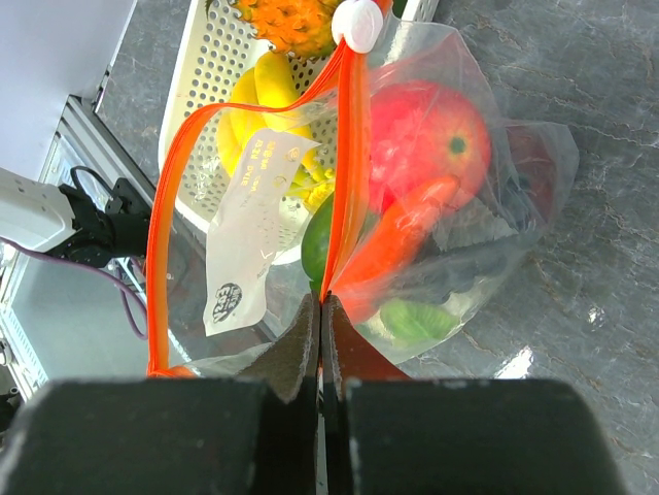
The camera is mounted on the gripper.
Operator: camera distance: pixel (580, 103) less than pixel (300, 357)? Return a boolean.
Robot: False
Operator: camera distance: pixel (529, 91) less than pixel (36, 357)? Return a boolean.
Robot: True
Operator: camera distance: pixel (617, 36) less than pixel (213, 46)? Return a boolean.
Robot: True
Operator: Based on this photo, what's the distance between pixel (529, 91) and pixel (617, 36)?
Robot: Roughly 6.5 cm.
